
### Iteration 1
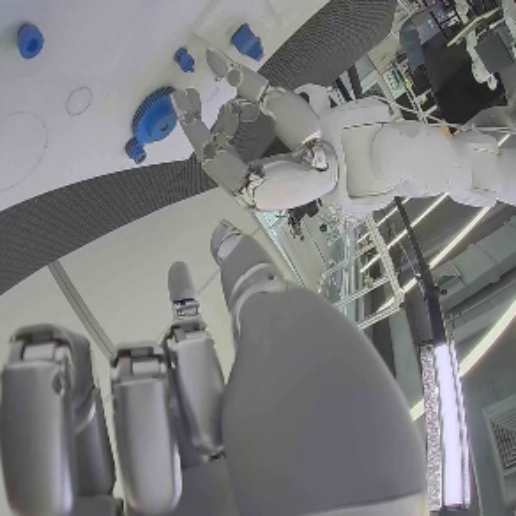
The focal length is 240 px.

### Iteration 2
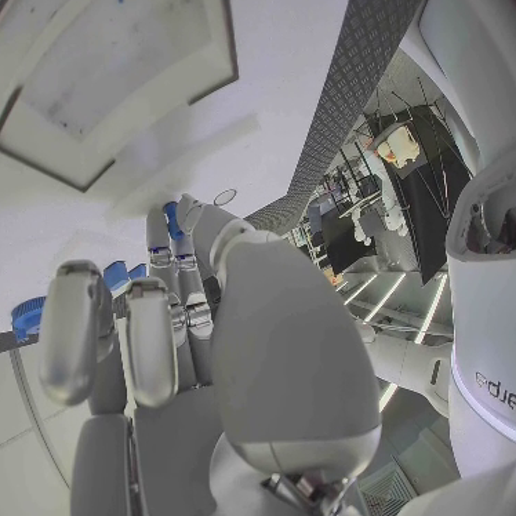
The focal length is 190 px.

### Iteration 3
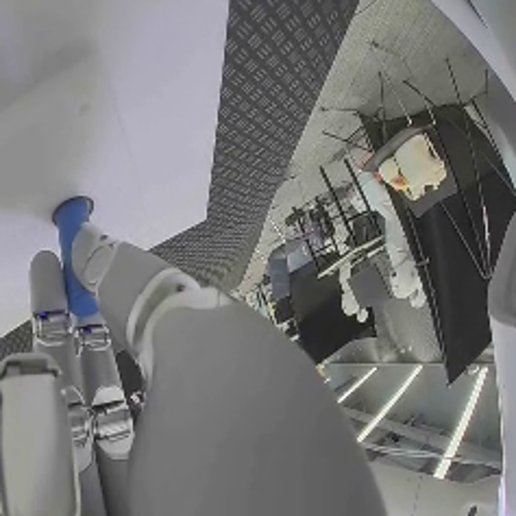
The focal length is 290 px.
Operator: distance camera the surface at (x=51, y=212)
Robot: Approximately 11.6 centimeters
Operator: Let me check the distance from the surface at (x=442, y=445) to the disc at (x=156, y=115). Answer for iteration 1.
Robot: Approximately 78.4 centimeters
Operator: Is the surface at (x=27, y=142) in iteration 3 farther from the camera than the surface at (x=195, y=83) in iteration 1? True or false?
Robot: False
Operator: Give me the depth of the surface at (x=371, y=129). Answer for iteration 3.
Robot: Approximately 171.8 centimeters
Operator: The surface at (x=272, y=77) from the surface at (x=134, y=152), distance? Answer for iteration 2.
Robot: Approximately 7.4 centimeters
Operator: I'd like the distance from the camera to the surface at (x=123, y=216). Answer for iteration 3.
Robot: Approximately 16.1 centimeters
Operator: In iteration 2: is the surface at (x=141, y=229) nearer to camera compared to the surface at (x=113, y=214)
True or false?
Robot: False
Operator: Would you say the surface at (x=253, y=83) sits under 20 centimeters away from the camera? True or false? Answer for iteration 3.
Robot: True
